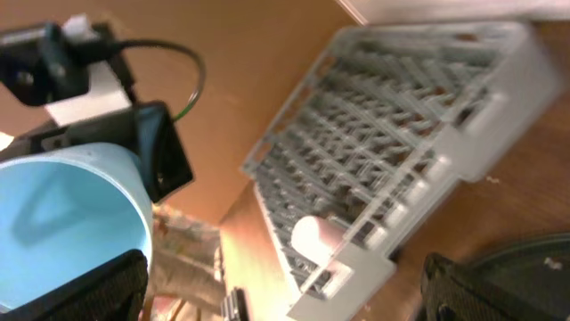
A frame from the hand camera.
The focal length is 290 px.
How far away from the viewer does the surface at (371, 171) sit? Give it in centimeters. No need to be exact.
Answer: Roughly 52 cm from the viewpoint.
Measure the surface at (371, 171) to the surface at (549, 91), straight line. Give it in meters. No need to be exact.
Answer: Close to 0.26 m.
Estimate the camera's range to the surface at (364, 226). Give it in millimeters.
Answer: Roughly 389 mm.
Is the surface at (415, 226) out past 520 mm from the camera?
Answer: no
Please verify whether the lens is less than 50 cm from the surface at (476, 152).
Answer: yes
